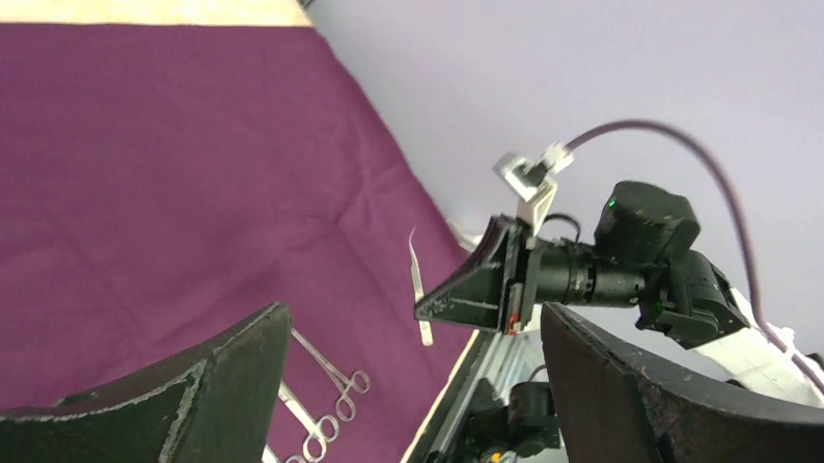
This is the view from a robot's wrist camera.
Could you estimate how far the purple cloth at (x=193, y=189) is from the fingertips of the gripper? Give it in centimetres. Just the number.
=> 41.7
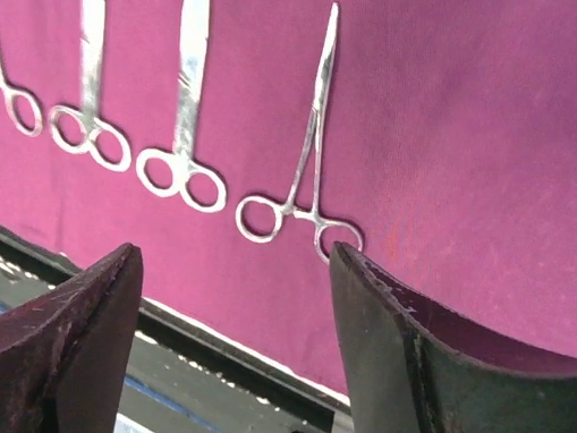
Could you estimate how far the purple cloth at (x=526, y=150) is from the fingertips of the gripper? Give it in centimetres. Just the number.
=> 12.0
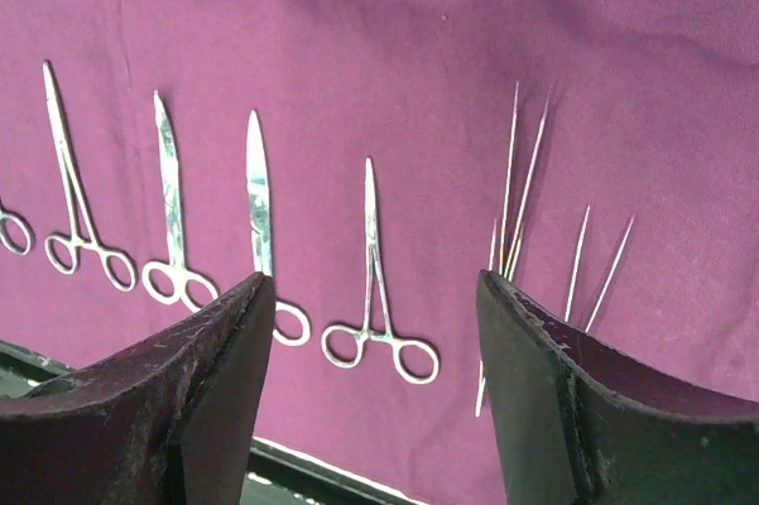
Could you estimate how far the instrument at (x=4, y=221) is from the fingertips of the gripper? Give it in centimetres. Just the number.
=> 32.3
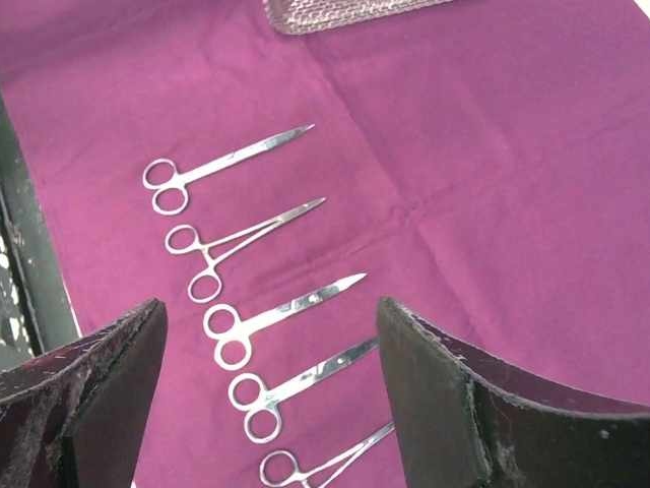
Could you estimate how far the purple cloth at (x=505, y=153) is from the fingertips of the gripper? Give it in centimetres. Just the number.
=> 33.1
